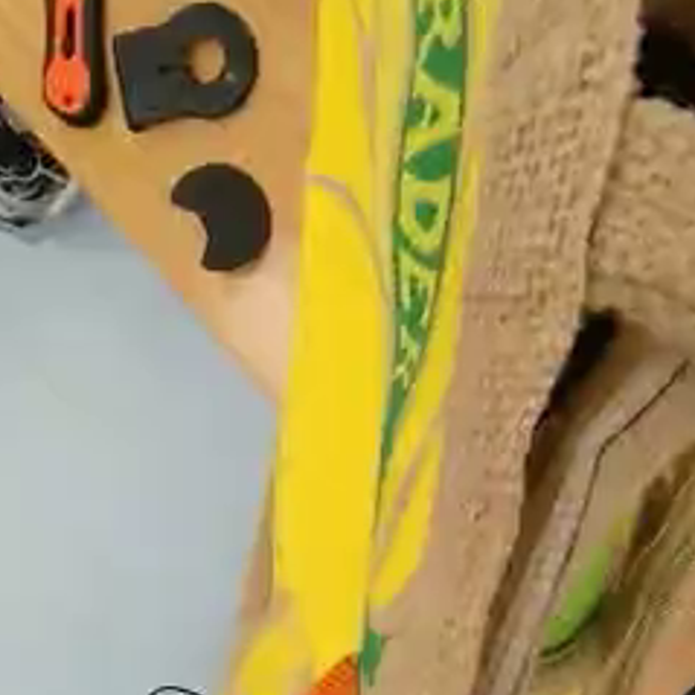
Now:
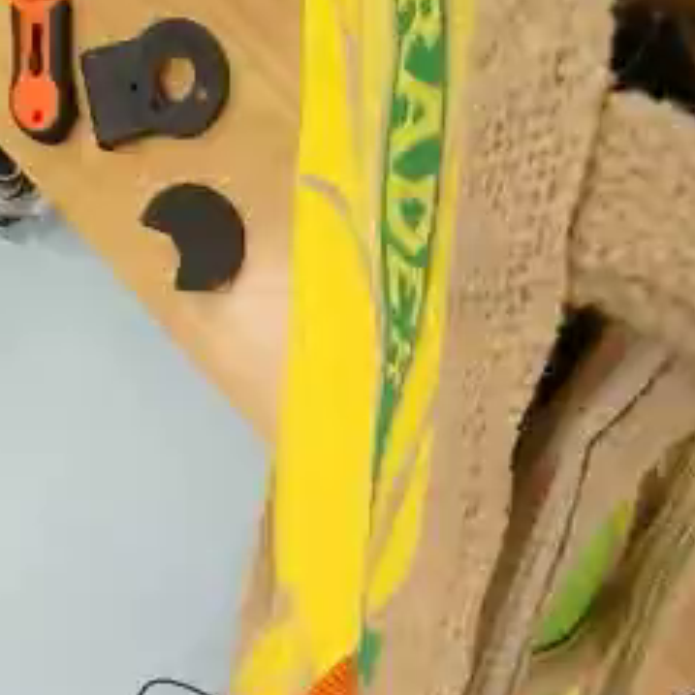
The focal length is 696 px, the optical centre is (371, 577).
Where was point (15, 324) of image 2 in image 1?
[30, 323]
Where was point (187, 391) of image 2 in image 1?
[200, 389]
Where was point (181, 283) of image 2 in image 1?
[208, 263]
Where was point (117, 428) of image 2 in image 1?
[130, 427]
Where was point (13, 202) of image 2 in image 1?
[29, 203]
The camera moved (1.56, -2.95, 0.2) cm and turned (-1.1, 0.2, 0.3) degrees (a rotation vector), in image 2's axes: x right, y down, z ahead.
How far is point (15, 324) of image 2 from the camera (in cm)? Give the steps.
Same point in image 1: (30, 323)
Lens distortion: small
Without the rotation = (30, 323) rotated by (1.1, -0.2, -0.3) degrees = (23, 309)
Parallax in y = 309 − 324 = -15 px
Pixels from centre = 309 − 577 = -268 px
Depth = (focal length × move down − pixels from centre × move ahead) / parallax = (696 × (-2.95) − (-268) × 0.2) / (-15) = (-2053.2 − (-53.6)) / (-15) = -1999.6 / (-15) = 133.3 cm
